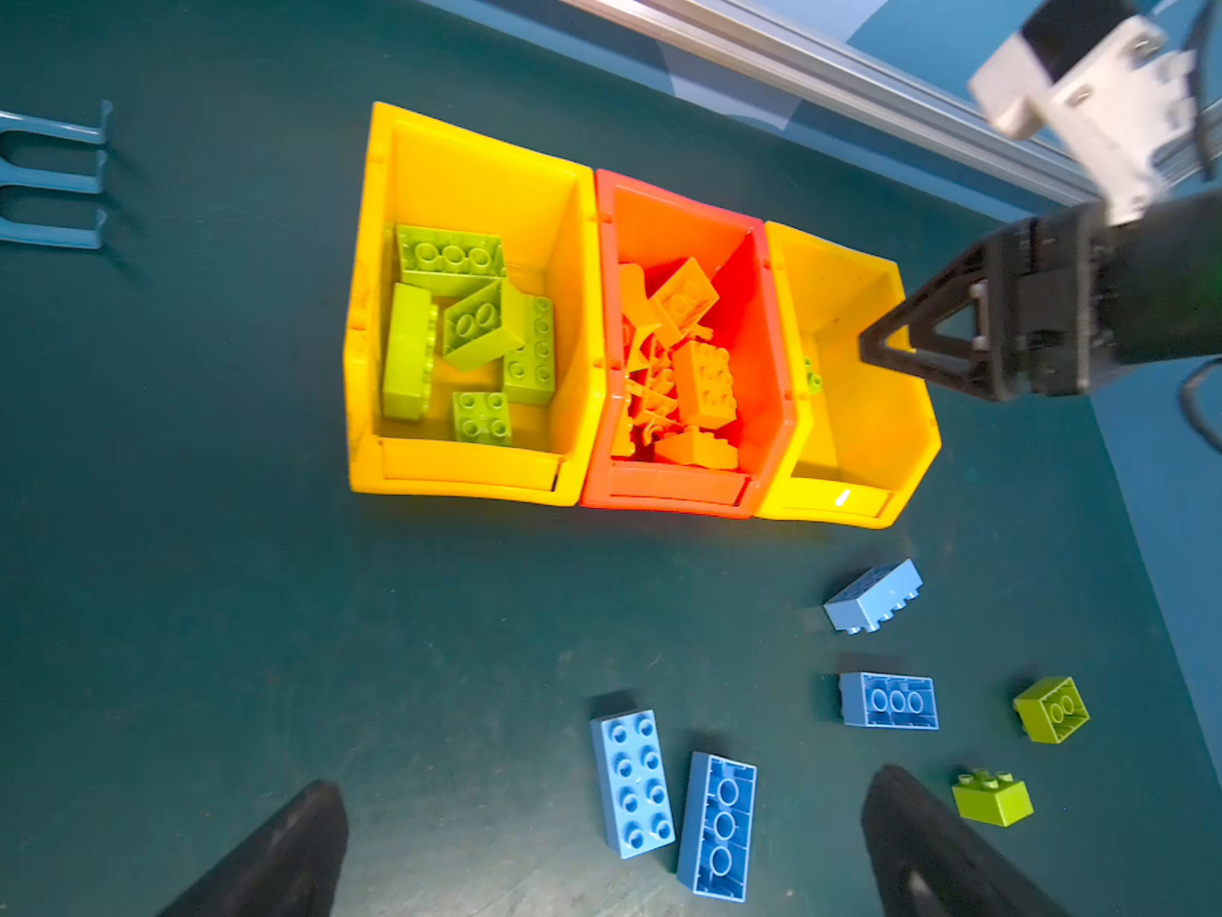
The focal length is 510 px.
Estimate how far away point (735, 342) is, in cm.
33.8
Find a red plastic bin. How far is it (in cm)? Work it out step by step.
Location: (661, 227)
Opposite edges: (686, 511), (700, 203)
Apparent size = sqrt((700 - 686)^2 + (511 - 203)^2) = 308 px
Real size: about 17.9 cm
Distance from the camera = focal length * real size / apparent size = 510 * 17.9 / 308 = 29.6 cm
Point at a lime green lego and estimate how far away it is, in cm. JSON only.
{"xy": [1052, 711], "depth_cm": 40.0}
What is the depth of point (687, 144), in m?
0.456
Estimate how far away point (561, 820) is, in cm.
27.2
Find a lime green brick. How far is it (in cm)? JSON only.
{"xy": [416, 313], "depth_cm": 28.0}
